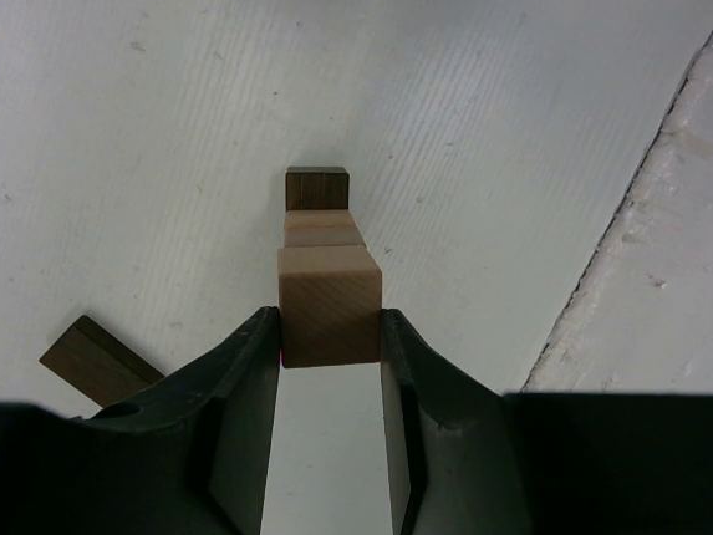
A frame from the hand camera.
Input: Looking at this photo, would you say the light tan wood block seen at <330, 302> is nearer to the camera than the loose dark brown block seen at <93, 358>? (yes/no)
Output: yes
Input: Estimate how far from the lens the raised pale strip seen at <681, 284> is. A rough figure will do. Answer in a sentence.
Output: The estimated depth of the raised pale strip seen at <681, 284> from the camera is 0.29 metres.
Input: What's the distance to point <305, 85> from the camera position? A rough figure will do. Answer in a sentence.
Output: Measured from the camera, point <305, 85> is 0.24 metres away.
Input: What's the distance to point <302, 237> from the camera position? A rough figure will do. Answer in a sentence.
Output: From the lens, point <302, 237> is about 0.18 metres away.
